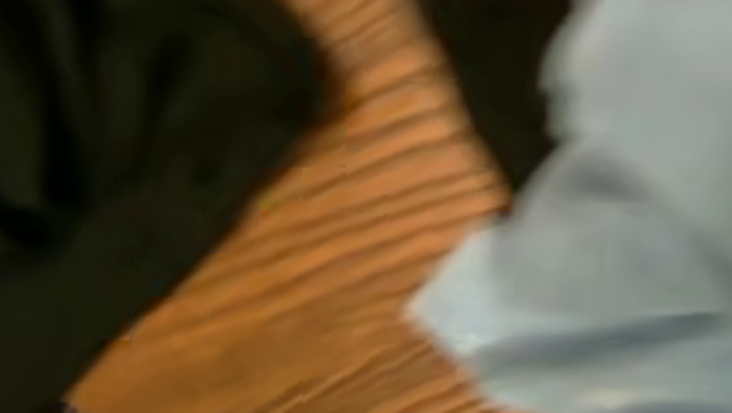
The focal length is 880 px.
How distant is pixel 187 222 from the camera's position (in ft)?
0.858

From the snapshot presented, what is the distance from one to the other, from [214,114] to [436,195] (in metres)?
0.068

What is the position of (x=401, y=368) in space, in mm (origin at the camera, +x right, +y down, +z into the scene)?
(10, 44, 244)

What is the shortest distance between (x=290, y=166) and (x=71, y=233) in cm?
7.9

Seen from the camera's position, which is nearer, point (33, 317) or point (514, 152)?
point (514, 152)

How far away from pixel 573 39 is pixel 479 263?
67mm

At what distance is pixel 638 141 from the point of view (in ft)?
0.551

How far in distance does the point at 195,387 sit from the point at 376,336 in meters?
0.066

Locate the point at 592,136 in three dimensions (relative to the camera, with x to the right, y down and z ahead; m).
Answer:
(0.046, -0.014, 0.173)

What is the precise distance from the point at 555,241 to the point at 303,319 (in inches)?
3.39

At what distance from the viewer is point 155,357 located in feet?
0.920

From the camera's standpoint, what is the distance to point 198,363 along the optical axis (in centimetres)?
27.4

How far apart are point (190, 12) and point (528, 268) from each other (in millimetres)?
120

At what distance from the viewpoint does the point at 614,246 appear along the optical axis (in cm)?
18.9

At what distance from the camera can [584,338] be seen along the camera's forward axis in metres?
0.208

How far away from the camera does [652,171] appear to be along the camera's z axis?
168 millimetres

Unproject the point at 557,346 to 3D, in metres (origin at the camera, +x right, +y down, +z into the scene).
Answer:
(0.047, 0.034, 0.212)

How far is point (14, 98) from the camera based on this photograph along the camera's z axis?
272mm

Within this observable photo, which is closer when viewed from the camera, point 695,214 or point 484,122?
point 695,214

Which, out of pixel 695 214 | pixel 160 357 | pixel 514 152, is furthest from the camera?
pixel 160 357

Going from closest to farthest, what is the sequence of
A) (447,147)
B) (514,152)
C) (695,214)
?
(695,214)
(514,152)
(447,147)

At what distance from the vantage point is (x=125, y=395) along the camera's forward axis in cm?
28.9
